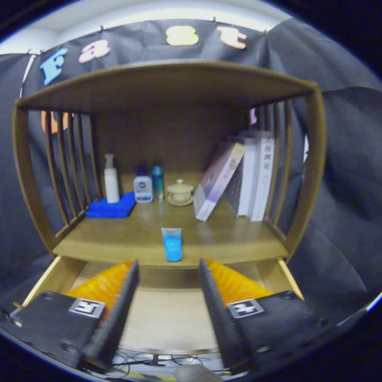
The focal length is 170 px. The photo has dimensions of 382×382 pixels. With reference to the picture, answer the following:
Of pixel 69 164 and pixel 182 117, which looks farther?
pixel 182 117

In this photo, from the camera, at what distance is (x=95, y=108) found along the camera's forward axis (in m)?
0.376

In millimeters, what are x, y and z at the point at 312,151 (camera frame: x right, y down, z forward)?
(220, -81, 239)

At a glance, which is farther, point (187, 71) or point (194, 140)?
point (194, 140)

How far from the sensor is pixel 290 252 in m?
0.294

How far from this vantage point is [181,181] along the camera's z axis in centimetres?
55.0

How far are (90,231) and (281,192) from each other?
0.484 meters

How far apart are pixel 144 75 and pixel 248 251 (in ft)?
1.421

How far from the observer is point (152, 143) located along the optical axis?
1.735ft

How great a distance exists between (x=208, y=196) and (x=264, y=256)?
8.51 inches

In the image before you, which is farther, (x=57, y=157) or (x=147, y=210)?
(x=57, y=157)

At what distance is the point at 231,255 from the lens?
317mm

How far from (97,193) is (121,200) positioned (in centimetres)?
10.6

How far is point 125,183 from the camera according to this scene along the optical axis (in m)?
0.572

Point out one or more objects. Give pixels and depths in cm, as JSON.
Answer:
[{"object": "white pump bottle", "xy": [111, 179], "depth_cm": 51.7}, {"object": "small white bottle", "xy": [143, 187], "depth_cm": 53.7}, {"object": "small blue tube", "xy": [172, 244], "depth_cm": 30.8}, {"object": "lidded cup", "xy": [180, 192], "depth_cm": 51.0}, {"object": "countertop", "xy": [125, 240], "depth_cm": 35.4}, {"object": "top shelf", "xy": [167, 82], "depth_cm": 26.8}]

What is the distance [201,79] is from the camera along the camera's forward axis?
0.837 feet

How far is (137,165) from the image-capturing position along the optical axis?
55.3 cm

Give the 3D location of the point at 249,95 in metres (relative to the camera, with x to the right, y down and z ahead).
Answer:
(0.149, -0.262, 0.330)
